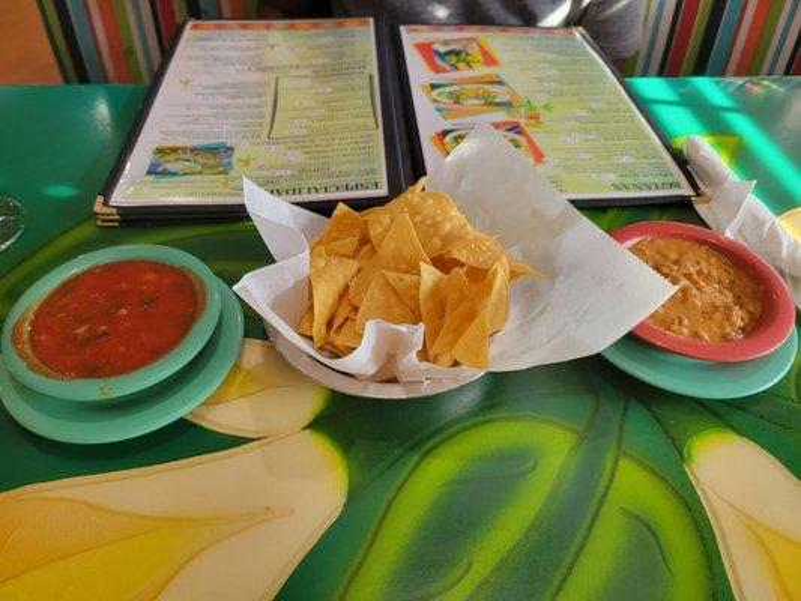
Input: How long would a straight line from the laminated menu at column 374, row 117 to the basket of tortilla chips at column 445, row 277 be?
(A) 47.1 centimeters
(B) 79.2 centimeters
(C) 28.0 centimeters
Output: C
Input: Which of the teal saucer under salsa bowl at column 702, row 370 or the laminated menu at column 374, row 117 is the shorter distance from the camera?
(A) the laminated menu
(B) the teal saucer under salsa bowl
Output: B
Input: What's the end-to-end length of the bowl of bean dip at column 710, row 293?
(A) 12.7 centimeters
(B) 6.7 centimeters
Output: A
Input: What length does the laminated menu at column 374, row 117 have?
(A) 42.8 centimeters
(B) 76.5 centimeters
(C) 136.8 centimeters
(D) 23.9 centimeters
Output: A
